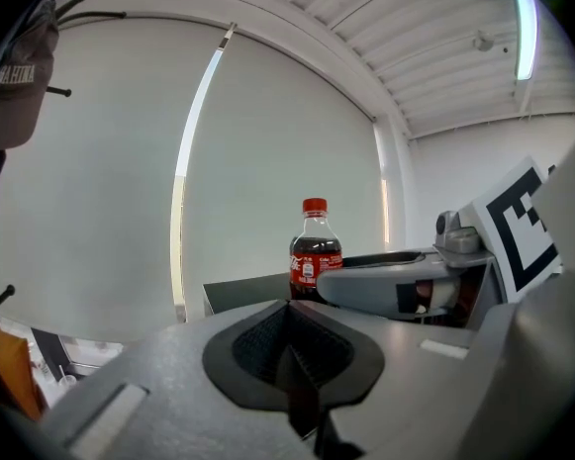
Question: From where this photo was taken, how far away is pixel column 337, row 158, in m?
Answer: 1.001 m

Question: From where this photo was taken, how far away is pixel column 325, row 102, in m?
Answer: 0.969 m

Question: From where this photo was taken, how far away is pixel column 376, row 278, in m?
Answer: 0.090 m

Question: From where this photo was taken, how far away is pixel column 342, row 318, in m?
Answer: 0.078 m

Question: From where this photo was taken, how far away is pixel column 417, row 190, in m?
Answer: 1.865 m

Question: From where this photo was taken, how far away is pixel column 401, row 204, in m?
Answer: 1.341 m

